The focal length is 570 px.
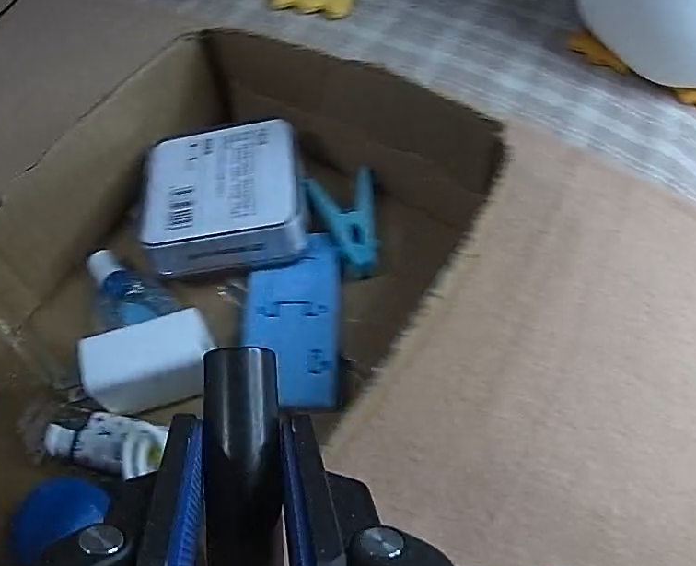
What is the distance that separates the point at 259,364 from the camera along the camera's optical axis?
12.1cm

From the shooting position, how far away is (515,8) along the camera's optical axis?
354 mm

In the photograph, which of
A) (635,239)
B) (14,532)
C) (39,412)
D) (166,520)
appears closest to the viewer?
(166,520)

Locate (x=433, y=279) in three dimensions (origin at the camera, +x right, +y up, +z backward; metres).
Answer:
(0.036, 0.001, -0.238)

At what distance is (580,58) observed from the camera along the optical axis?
324 mm

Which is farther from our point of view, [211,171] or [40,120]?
[40,120]

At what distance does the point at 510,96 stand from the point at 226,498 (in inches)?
10.85

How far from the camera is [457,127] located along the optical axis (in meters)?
0.216

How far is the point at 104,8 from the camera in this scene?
391 millimetres

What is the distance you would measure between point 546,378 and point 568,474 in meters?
0.040

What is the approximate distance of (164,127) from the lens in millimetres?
267

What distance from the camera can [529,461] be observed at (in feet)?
0.674

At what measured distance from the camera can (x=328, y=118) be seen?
0.846 feet

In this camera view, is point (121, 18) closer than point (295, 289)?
No

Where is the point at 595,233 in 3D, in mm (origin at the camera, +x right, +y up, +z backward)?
(120, 23, -255)

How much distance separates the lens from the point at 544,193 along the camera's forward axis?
26.8cm

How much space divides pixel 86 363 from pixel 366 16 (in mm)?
289

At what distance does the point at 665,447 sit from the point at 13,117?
425 millimetres

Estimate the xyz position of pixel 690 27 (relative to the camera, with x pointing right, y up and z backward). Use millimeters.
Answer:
(198, 138, -252)

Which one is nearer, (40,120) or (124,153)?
(124,153)

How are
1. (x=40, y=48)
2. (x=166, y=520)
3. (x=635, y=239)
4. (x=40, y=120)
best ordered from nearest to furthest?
(x=166, y=520)
(x=635, y=239)
(x=40, y=120)
(x=40, y=48)

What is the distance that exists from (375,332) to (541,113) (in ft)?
0.550

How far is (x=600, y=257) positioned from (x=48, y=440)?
0.829 feet
